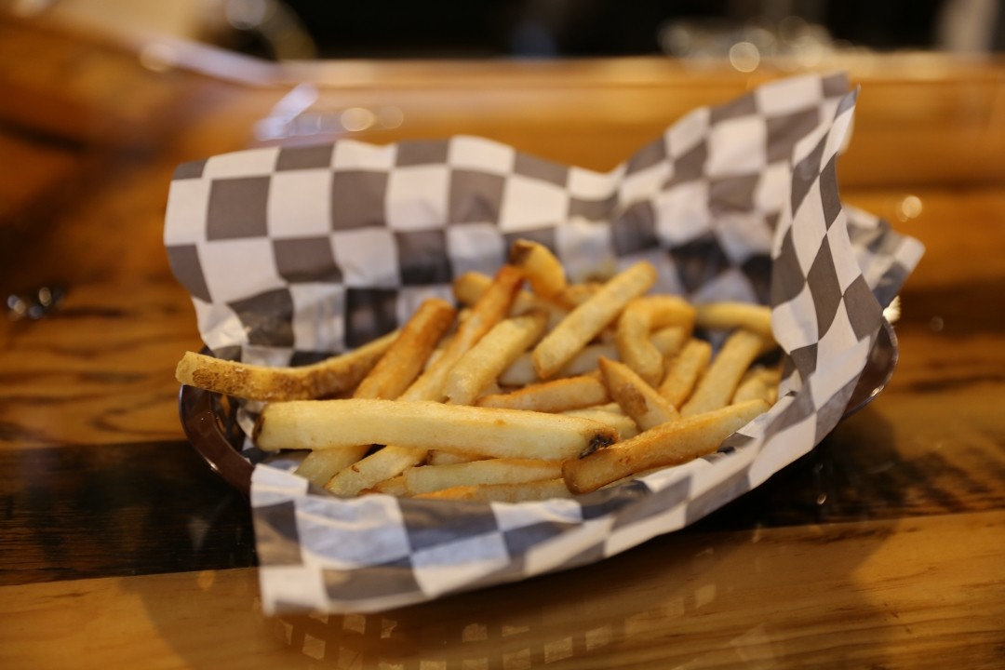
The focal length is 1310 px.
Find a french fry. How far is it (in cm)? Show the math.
Location: (427, 429)
Edge pixels: (259, 422), (614, 435)
Size in pixels = √((614 - 259)² + (435 - 422)²) = 355 px
Real size ≈ 9.6 cm
Depth = focal length · real size / size in pixels = 1310 · 9.6 / 355 = 35.4 cm
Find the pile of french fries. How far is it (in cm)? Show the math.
Location: (517, 386)
Edge pixels: (180, 381), (774, 355)
Size in pixels = √((774 - 180)² + (381 - 355)²) = 595 px
Real size ≈ 17.5 cm
Depth = focal length · real size / size in pixels = 1310 · 17.5 / 595 = 38.5 cm
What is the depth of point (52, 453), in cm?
39.5
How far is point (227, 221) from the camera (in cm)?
43.3
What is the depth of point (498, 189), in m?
0.485
